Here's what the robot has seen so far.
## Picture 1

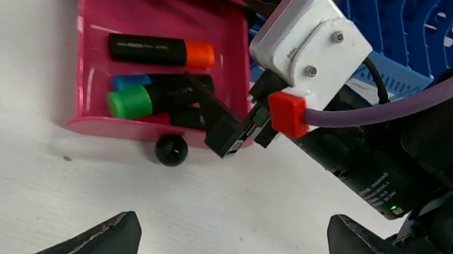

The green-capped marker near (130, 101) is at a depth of 308 mm.
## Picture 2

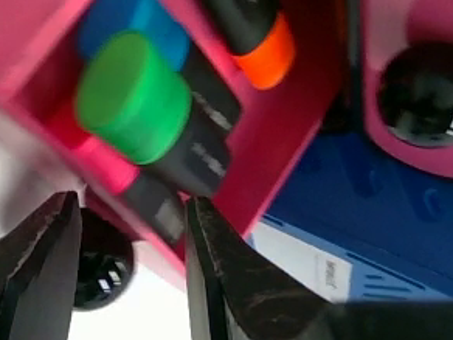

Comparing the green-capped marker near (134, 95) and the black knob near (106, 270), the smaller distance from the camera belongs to the green-capped marker.
